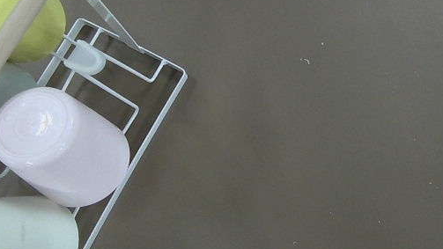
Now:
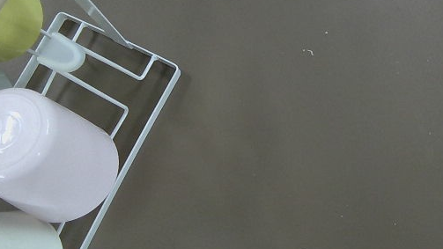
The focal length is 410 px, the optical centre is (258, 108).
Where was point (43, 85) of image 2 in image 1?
[62, 84]
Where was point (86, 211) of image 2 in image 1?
[98, 199]
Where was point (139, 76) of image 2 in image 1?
[150, 79]
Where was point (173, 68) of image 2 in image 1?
[181, 72]
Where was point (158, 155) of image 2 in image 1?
[165, 151]
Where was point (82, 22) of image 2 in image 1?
[99, 28]
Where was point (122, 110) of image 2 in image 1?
[133, 109]
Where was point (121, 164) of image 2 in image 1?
[131, 158]
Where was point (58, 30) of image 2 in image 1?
[77, 34]
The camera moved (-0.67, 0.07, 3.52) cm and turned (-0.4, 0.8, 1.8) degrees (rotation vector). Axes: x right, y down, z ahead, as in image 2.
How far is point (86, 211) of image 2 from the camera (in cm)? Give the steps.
In image 1: (98, 199)
Lens distortion: small
With the camera's turn undone = (98, 199) rotated by (0.4, -0.8, -1.8) degrees = (95, 202)
Parallax in x = 95 - 86 = 9 px, too small to triangulate
Depth by eye ≈ 28.0 cm
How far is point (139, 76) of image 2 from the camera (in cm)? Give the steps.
In image 1: (150, 79)
Lens distortion: small
With the camera's turn undone = (150, 79) rotated by (0.4, -0.8, -1.8) degrees = (143, 80)
Parallax in x = 143 - 139 = 4 px, too small to triangulate
Depth by eye ≈ 38.1 cm
